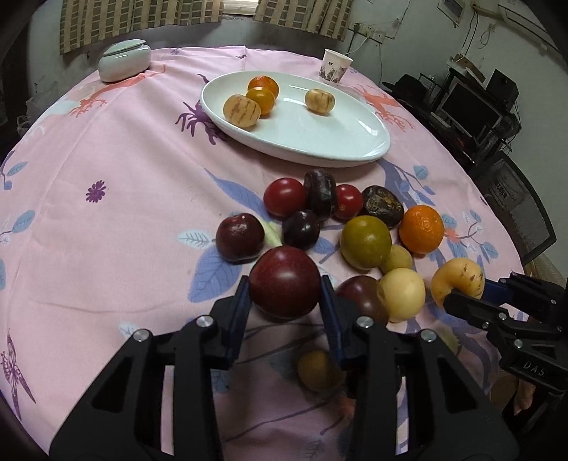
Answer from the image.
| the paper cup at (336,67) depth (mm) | 396 |
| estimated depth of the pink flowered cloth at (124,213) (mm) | 141 |
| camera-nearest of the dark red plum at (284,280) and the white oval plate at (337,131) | dark red plum |
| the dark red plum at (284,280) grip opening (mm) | 36 |
